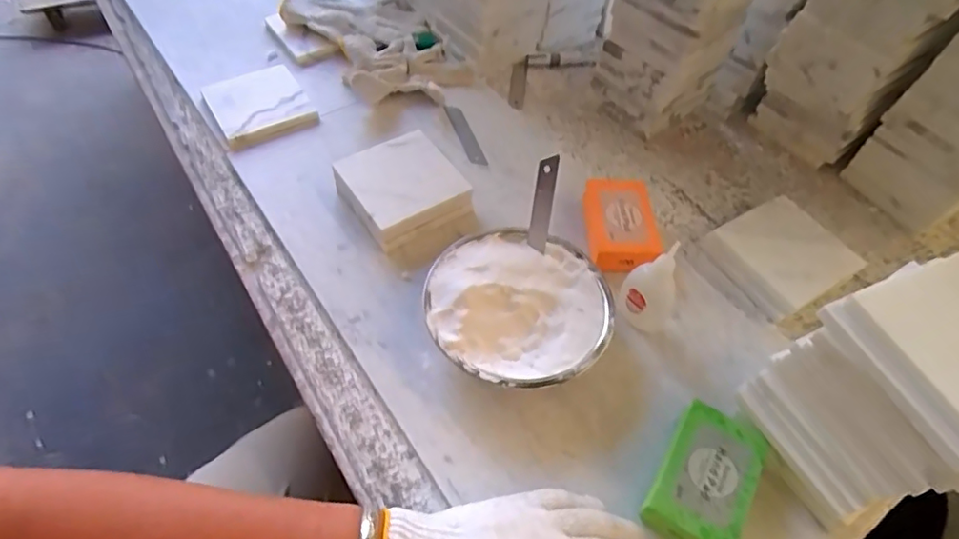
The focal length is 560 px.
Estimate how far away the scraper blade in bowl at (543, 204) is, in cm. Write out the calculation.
Opposite edges: (550, 157), (535, 249)
Real size ~ 8.0 cm
Size in the image = sqrt((550 - 535)**2 + (249 - 157)**2) = 93 px
Distance from the camera = focal length * real size / size in the image = 560 * 8.0 / 93 = 48.2 cm
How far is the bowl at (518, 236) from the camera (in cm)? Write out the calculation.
Opposite edges: (422, 308), (614, 308)
Real size ~ 16.0 cm
Size in the image = 614 - 422 = 192 px
Distance from the camera = focal length * real size / size in the image = 560 * 16.0 / 192 = 46.7 cm
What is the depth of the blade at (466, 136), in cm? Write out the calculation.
Opposite edges: (450, 106), (480, 165)
Real size ~ 7.5 cm
Size in the image = sqrt((480 - 450)**2 + (165 - 106)**2) = 66 px
Distance from the camera = focal length * real size / size in the image = 560 * 7.5 / 66 = 63.6 cm
